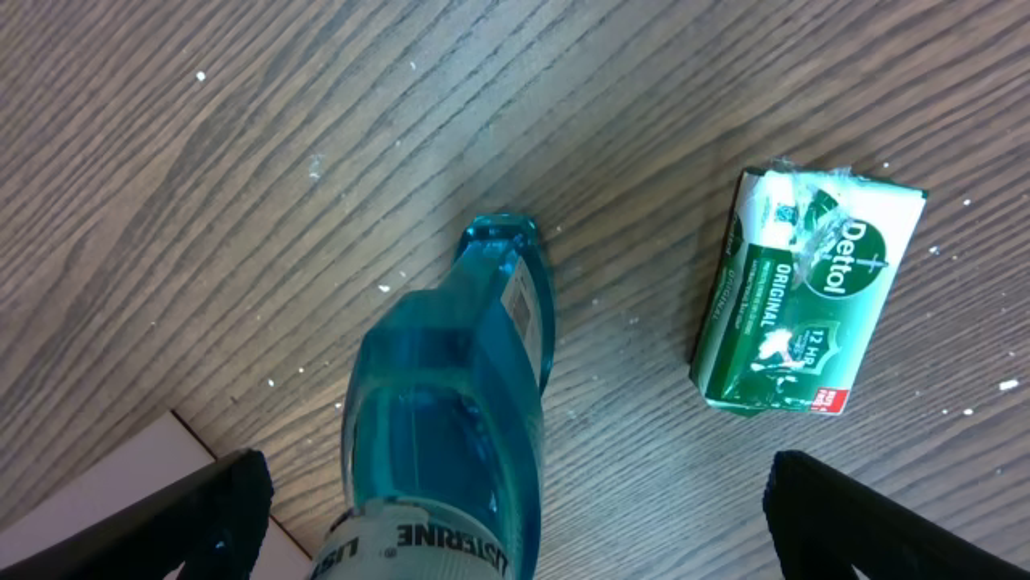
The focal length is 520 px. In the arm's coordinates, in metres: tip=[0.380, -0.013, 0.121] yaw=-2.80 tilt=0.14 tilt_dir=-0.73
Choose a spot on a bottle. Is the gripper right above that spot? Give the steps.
Bottle: pixel (456, 355)
Where the gripper would land: (509, 479)
Gap right in the image ≈ -0.011 m
Gap up in the image ≈ 0.019 m
Image right, in the arm's axes = (cos(yaw), sin(yaw)) = (cos(-2.80), sin(-2.80)) = (-0.942, -0.335)
Image up, in the arm's axes = (-sin(yaw), cos(yaw)) = (0.335, -0.942)
Move = gap right × image right + gap up × image up = -0.011 × (-0.942, -0.335) + 0.019 × (0.335, -0.942) = (0.017, -0.014) m
Goal = tip + move = (0.380, -0.013) + (0.017, -0.014) = (0.397, -0.027) m
Distance to move = √(0.017² + (-0.014)²) = 0.022 m
Lined up (within 0.02 m)? 0.022 ≥ 0.02, so no
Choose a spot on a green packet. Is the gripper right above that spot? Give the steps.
Green packet: pixel (821, 231)
Where the gripper would land: (509, 479)
Gap right in the image ≈ 0.097 m
Gap up in the image ≈ 0.028 m
Image right, in the arm's axes = (cos(yaw), sin(yaw)) = (cos(-2.80), sin(-2.80)) = (-0.942, -0.335)
Image up, in the arm's axes = (-sin(yaw), cos(yaw)) = (0.335, -0.942)
Move = gap right × image right + gap up × image up = 0.097 × (-0.942, -0.335) + 0.028 × (0.335, -0.942) = (-0.082, -0.059) m
Goal = tip + move = (0.380, -0.013) + (-0.082, -0.059) = (0.298, -0.072) m
Distance to move = √((-0.082)² + (-0.059)²) = 0.101 m
Lined up (within 0.02 m)? 0.101 ≥ 0.02, so no
